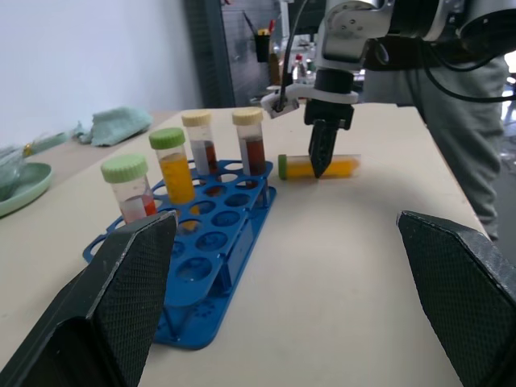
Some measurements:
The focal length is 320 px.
Which direction, as seen by the camera, would carry the pale green cap located at x=124, y=168 away from the yellow test tube rather than toward it: right or left? -> left
Which direction, right or left, should a viewer glance to move from the pale green cap located at x=124, y=168 over to the yellow test tube in this picture? -> right
If the pale green cap located at x=124, y=168 and the yellow test tube swapped places, would the pale green cap located at x=124, y=168 look bigger to the camera afterward? -> no
Is `depth(the pale green cap located at x=124, y=168) - depth(the yellow test tube)` positive or negative? -> negative
